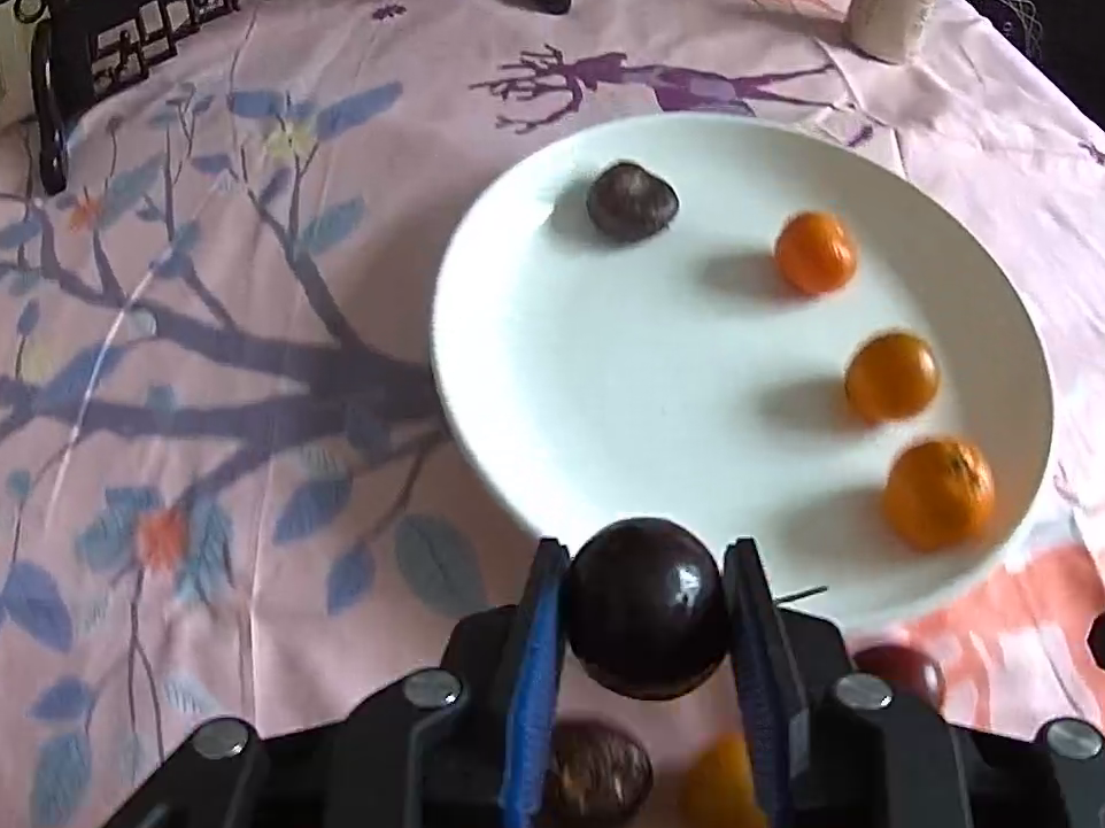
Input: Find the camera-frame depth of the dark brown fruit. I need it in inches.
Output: Around 12.0 in
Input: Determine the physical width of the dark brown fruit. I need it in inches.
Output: Around 1.5 in
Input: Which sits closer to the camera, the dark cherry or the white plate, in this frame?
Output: The dark cherry
